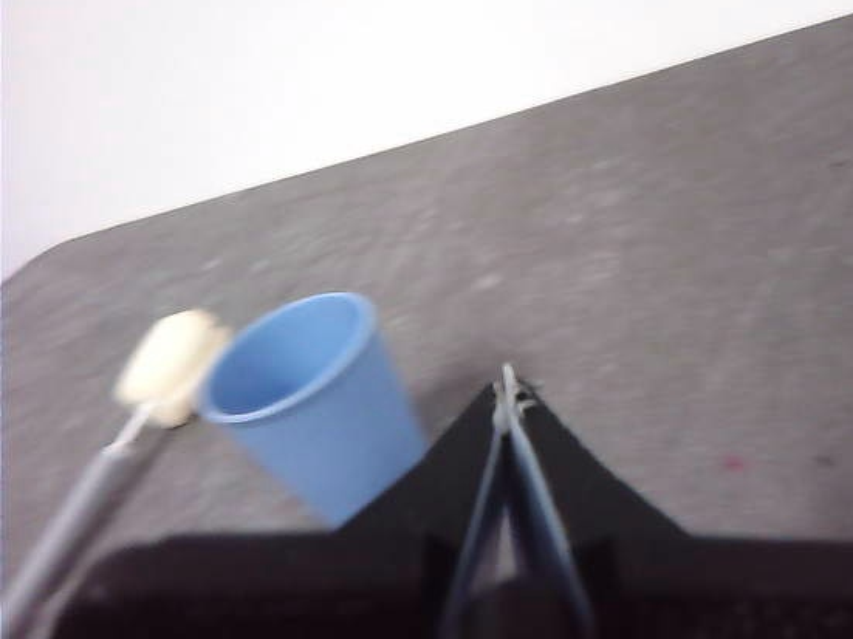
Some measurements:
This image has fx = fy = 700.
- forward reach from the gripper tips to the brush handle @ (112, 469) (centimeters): 26
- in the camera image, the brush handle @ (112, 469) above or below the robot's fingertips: below
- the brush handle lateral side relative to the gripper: left
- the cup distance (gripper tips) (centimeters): 18
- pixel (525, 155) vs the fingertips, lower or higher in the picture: higher
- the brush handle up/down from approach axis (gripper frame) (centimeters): 22 down
